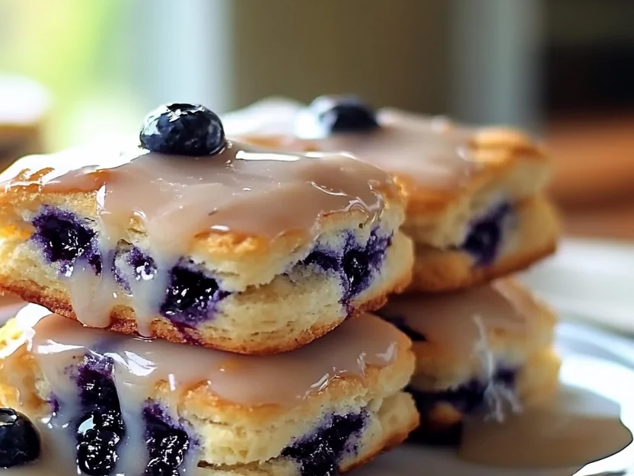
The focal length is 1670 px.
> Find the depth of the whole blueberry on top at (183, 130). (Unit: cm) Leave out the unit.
28.9
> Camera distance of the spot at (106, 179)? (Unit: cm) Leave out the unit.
28.4
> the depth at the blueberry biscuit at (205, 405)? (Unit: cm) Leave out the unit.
27.2
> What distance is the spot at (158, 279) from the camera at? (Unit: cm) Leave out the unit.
27.9
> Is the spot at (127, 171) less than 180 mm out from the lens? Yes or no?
No
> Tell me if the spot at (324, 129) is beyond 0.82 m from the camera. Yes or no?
No
